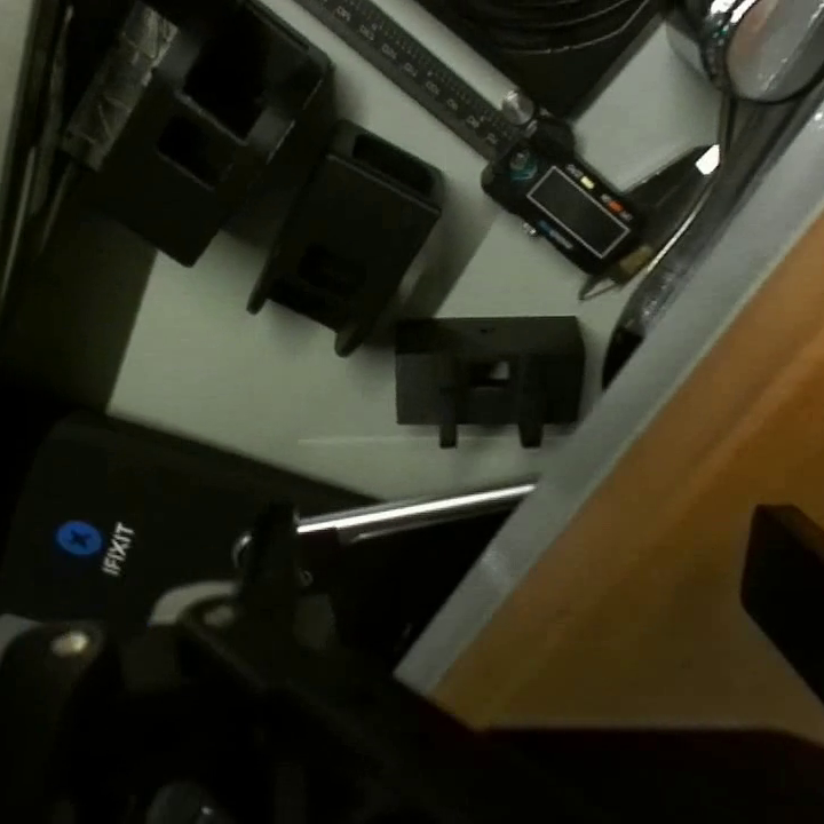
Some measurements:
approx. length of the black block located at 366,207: 0.071 m
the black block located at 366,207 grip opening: 0.046 m
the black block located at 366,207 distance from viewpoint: 0.291 m
